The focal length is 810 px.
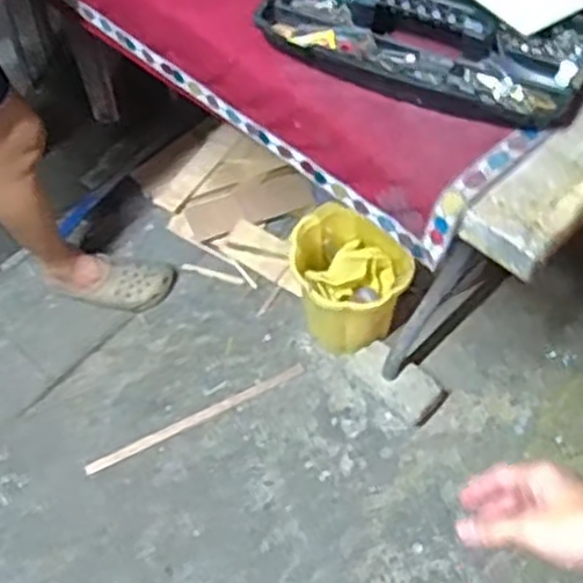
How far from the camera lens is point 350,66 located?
880 mm

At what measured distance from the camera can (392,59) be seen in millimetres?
896

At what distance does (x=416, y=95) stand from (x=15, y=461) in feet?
3.574

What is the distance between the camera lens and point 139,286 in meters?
1.705

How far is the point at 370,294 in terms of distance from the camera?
1503mm

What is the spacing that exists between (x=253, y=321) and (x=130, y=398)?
290mm

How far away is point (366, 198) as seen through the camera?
2.962ft

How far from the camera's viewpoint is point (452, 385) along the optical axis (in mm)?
1555

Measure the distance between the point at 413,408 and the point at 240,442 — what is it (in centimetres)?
33.3

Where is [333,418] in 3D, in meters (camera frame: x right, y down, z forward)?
(0.080, 0.244, 1.545)

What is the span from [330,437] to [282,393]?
132 mm

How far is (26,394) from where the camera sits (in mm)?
1651

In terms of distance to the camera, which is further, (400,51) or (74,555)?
(74,555)

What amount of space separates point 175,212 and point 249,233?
0.171m

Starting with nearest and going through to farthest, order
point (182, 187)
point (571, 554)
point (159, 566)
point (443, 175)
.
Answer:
point (571, 554) < point (443, 175) < point (159, 566) < point (182, 187)

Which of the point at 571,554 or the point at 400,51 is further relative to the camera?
the point at 400,51

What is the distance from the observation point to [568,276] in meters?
1.698

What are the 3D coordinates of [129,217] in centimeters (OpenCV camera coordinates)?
(-37.5, -17.2, 188.9)

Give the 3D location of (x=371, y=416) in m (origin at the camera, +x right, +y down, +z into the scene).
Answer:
(0.154, 0.240, 1.544)

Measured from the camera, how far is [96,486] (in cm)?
150.5

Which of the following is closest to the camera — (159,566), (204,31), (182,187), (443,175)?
(443,175)

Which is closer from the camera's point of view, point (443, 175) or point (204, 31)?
point (443, 175)

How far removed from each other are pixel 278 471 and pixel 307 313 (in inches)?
12.75
